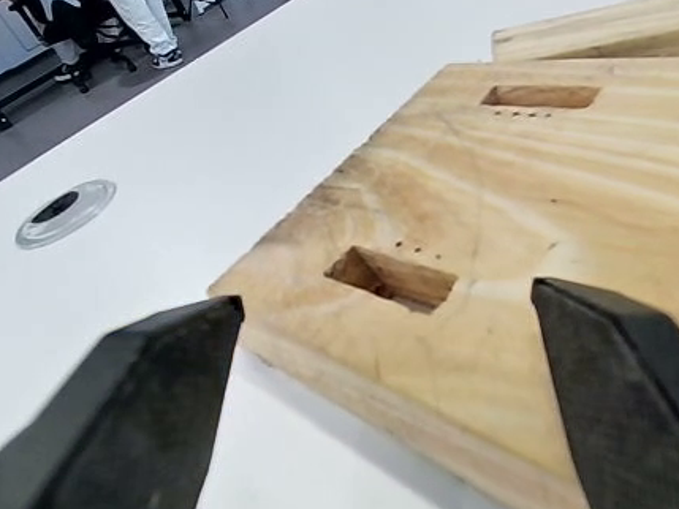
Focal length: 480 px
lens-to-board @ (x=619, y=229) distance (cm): 11.3
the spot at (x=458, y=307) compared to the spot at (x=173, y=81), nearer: spot at (x=458, y=307)
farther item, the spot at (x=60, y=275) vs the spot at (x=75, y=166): spot at (x=75, y=166)
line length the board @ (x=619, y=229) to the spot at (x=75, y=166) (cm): 35.3
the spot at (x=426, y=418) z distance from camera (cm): 9.7
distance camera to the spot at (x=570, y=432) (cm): 7.4
